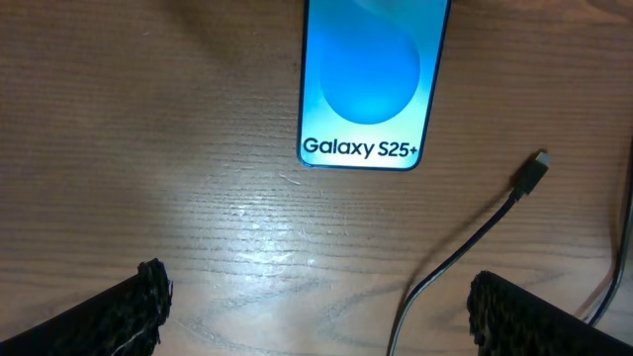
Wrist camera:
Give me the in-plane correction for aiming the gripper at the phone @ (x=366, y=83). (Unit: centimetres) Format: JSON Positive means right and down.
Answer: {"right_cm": 2.7, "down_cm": -4.2}
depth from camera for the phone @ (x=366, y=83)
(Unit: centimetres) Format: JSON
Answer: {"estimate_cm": 17.4}
